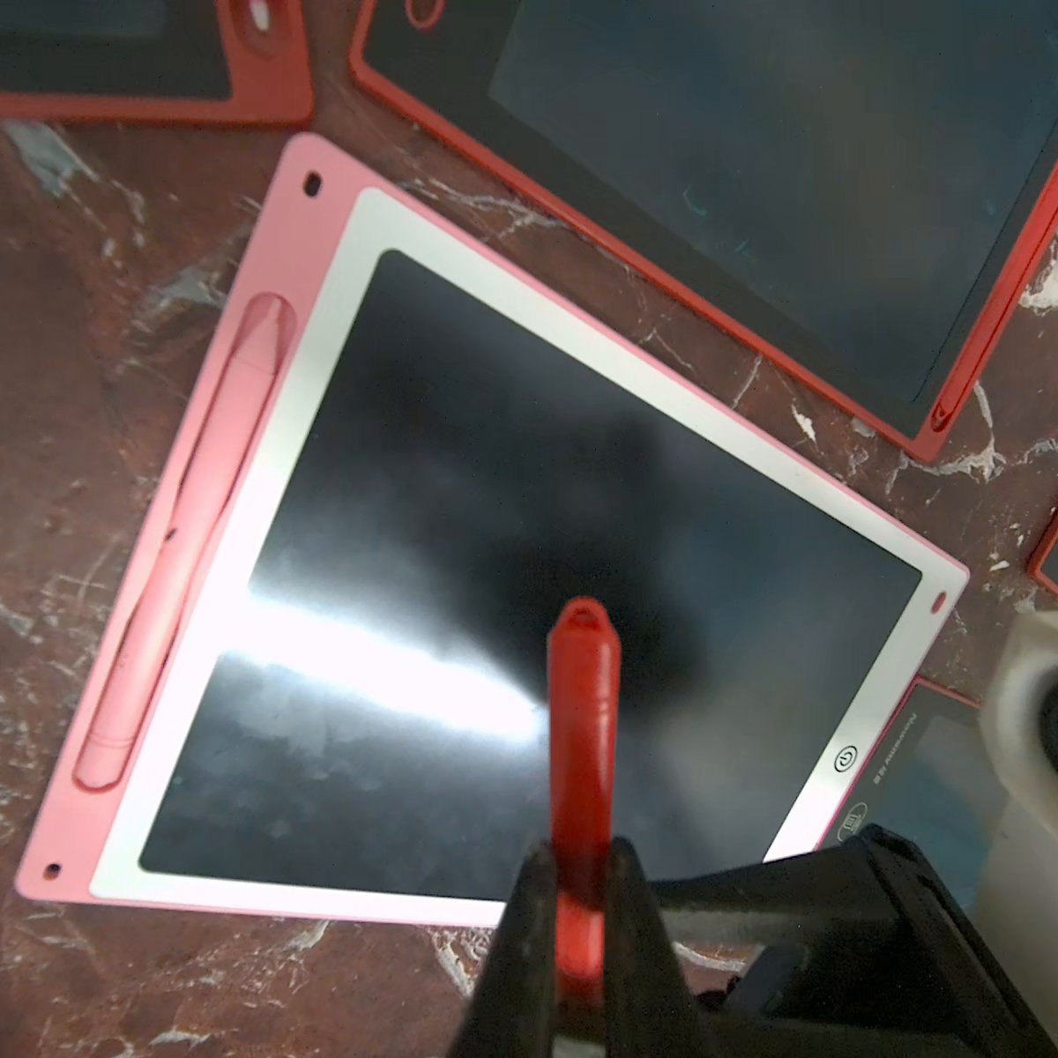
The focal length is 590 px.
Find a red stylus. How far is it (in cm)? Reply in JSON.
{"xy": [581, 641], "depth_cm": 8.1}
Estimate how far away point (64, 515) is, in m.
0.132
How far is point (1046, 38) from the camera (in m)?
0.189
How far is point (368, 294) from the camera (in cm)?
13.9
